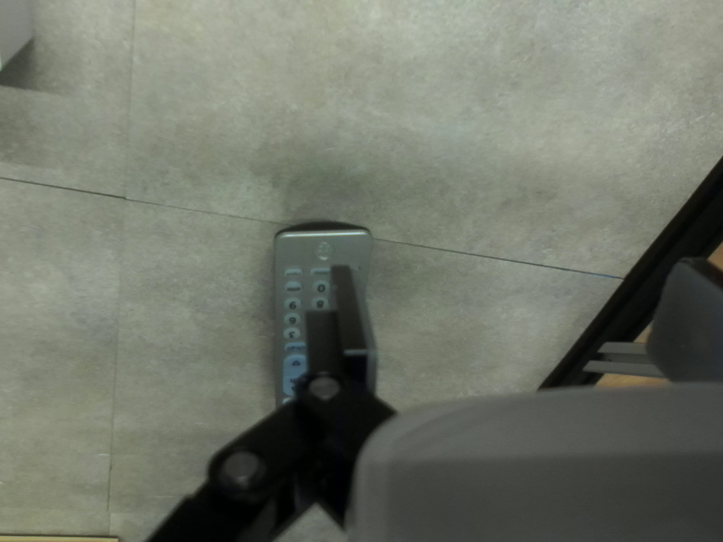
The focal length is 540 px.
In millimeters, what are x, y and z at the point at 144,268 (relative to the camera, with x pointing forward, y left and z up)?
(287, 119, 1)

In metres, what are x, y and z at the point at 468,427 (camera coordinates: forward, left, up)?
(0.079, -0.015, -0.022)

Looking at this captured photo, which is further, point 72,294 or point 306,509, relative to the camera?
point 72,294

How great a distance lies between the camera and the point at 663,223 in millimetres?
328

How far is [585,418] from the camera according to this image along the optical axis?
8.1cm

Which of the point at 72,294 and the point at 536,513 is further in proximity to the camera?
the point at 72,294

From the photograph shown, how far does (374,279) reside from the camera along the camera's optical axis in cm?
32.0

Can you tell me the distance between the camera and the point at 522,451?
0.07 meters

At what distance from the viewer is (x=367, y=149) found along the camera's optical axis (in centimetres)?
26.5

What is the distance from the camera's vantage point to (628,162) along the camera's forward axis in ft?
0.97

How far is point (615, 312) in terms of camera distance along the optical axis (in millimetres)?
362

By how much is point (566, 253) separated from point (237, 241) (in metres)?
0.19

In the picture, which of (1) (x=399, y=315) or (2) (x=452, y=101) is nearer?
(2) (x=452, y=101)

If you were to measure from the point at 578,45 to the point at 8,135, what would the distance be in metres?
0.26

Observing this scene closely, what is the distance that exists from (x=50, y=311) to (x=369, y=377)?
25.5 cm

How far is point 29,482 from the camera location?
0.40 metres

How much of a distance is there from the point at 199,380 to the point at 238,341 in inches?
1.80

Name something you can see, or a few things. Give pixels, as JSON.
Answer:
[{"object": "remote", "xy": [324, 262]}]
